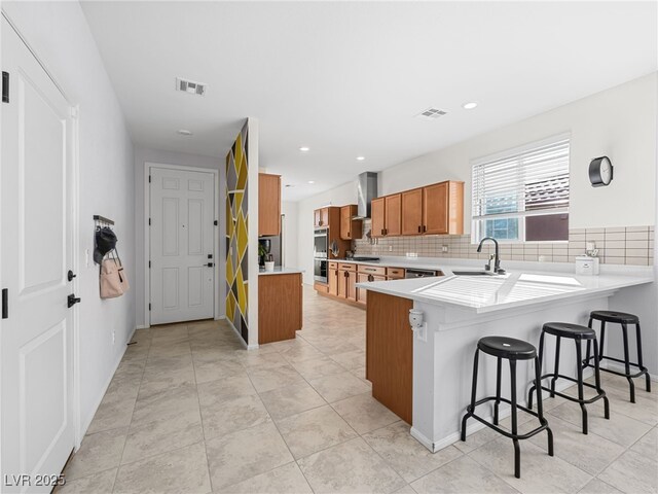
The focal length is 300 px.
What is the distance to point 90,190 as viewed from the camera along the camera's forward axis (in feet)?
7.00

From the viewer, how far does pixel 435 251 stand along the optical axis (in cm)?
498

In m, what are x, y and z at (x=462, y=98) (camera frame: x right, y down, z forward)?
(1.36, -1.52, 3.09)

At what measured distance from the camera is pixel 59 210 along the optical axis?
5.30ft

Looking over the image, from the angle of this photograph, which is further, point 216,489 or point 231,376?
point 231,376

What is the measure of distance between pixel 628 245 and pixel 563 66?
1.72 m

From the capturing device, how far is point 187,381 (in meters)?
2.75

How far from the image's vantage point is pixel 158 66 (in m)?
2.50

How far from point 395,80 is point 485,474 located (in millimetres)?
2961

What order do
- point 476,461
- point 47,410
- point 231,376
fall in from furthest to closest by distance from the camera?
1. point 231,376
2. point 476,461
3. point 47,410

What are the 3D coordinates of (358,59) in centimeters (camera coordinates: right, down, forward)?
(24, -151, 243)

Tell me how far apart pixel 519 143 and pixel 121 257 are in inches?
189

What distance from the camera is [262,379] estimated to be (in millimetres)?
2781

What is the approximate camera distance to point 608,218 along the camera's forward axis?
2.94m

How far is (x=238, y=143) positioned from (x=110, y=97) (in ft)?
5.02

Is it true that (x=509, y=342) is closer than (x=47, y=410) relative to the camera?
No

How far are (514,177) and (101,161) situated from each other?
447cm

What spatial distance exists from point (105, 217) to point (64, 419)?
1.56 meters

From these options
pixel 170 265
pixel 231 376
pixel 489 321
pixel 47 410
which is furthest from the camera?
pixel 170 265

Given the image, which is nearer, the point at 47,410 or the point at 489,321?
the point at 47,410

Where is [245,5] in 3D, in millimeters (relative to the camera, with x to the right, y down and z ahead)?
(-522, -1503, 1886)

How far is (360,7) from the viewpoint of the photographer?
6.23ft

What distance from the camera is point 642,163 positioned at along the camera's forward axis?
272cm
